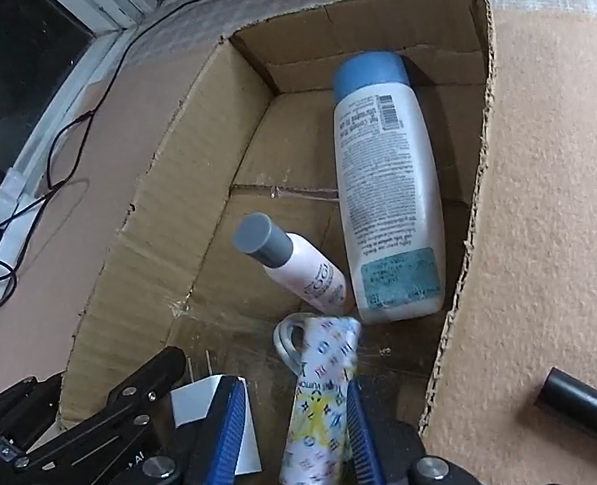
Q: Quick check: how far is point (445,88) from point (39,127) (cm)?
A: distance from point (445,88) to point (39,127) is roughly 52.7cm
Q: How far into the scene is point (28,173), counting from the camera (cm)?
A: From the viewpoint of this photo, point (28,173) is 46.2cm away.
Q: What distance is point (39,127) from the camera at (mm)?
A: Along the camera's viewing axis, point (39,127) is 493mm out.
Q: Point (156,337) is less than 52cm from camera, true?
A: yes
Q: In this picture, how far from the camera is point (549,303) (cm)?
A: Point (549,303) is at a depth of 15.4cm.
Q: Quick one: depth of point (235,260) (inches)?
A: The camera sees point (235,260) at a depth of 9.4in.
